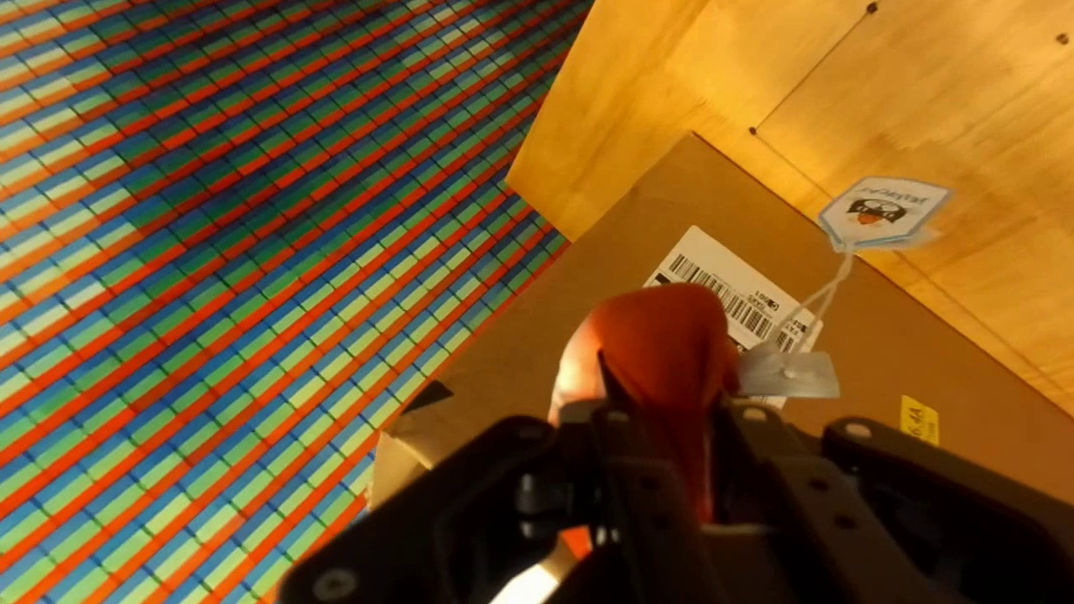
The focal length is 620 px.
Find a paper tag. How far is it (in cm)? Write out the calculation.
Position in the image: (878, 215)
Endpoints: (819, 216), (940, 207)
Apparent span = sqrt((940 - 819)**2 + (216 - 207)**2) = 121 px
Real span ~ 7.3 cm
Distance from the camera = focal length * real span / apparent span = 620 * 7.3 / 121 = 37.4 cm
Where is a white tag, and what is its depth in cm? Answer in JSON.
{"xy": [702, 262], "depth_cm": 39.7}
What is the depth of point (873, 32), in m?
0.353
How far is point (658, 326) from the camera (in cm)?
15.4
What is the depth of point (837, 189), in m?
0.426
